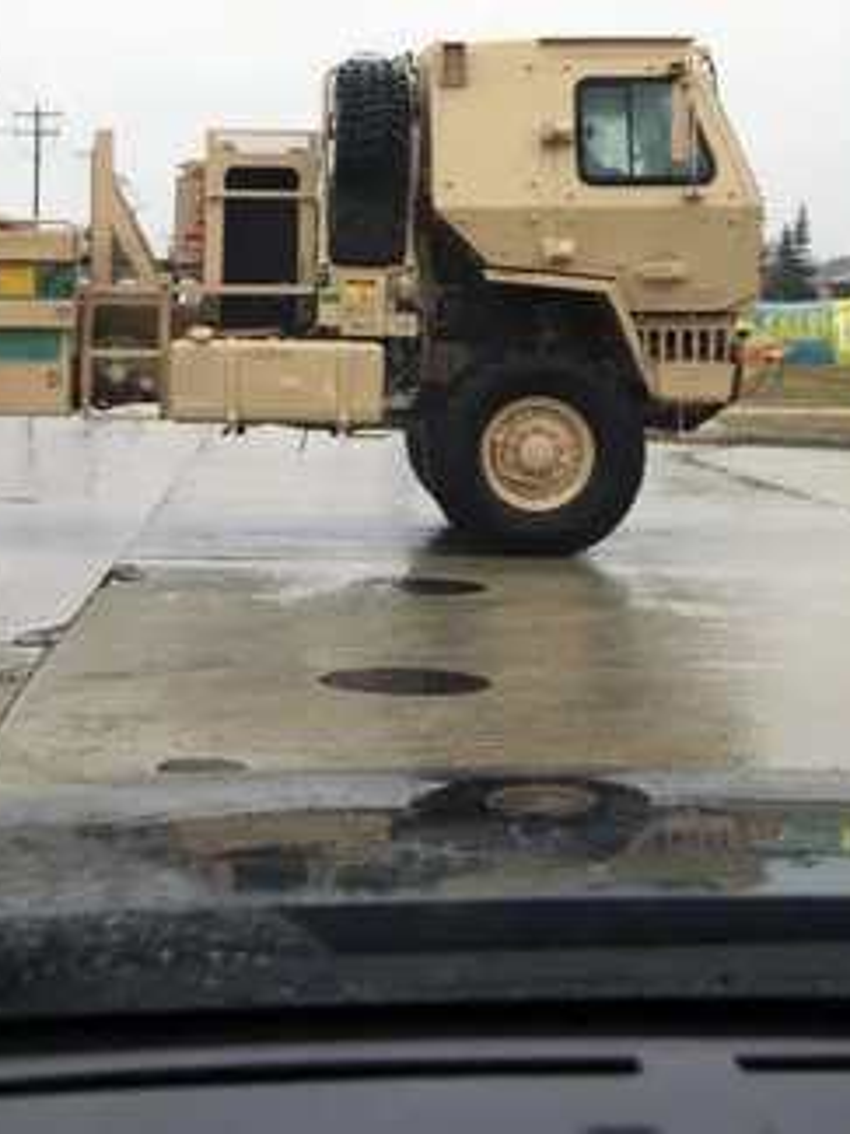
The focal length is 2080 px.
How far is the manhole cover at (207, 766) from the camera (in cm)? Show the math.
Edge pixels: (156, 765), (247, 765)
True span ≈ 29.9 cm
Apparent span = 247 − 156 = 91 px
Depth = focal length × true span ÷ apparent span = 2080 × 29.9 ÷ 91 = 683.4 cm
